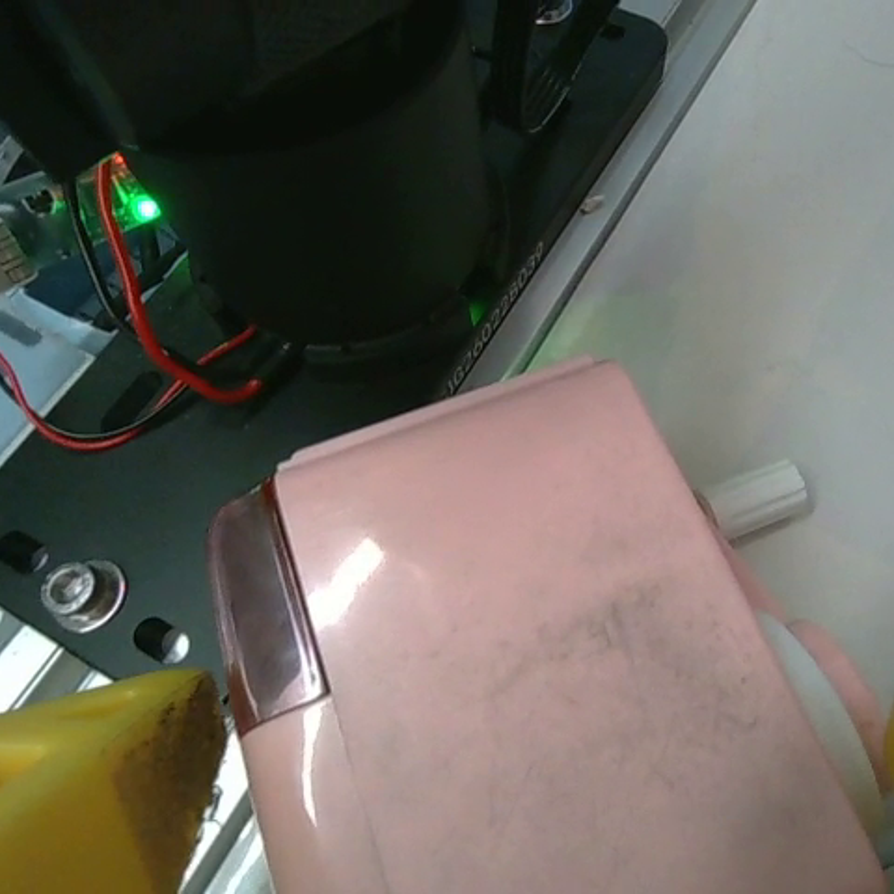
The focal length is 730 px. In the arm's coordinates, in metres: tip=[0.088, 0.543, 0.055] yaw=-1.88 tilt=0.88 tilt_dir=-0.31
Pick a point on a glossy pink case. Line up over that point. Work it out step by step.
Glossy pink case: at (529, 634)
Spot straight below the gripper: (554, 708)
Gap right in the image ~ -0.002 m
Gap up in the image ~ 0.008 m
Image right, in the arm's axes = (cos(yaw), sin(yaw)) = (cos(-1.88), sin(-1.88)) = (-0.304, -0.953)
Image up, in the arm's axes = (-sin(yaw), cos(yaw)) = (0.953, -0.304)
Move = gap right * image right + gap up * image up = -0.002 * (-0.304, -0.953) + 0.008 * (0.953, -0.304) = (0.008, -0.001) m
Target = tip + move = (0.088, 0.543) + (0.008, -0.001) = (0.096, 0.542) m
Length of the move = sqrt(0.008**2 + (-0.001)**2) = 0.008 m
Lined up already (within 0.02 m)? 0.008 < 0.02, so yes
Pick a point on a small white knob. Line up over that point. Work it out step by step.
Small white knob: at (757, 498)
Spot straight below the gripper: (554, 708)
Gap right in the image ~ 0.041 m
Gap up in the image ~ 0.043 m
Image right, in the arm's axes = (cos(yaw), sin(yaw)) = (cos(-1.88), sin(-1.88)) = (-0.304, -0.953)
Image up, in the arm's axes = (-sin(yaw), cos(yaw)) = (0.953, -0.304)
Move = gap right * image right + gap up * image up = 0.041 * (-0.304, -0.953) + 0.043 * (0.953, -0.304) = (0.029, -0.052) m
Target = tip + move = (0.088, 0.543) + (0.029, -0.052) = (0.117, 0.491) m
Length of the move = sqrt(0.029**2 + (-0.052)**2) = 0.060 m
Lined up already (within 0.02 m)? 0.060 >= 0.02, so no
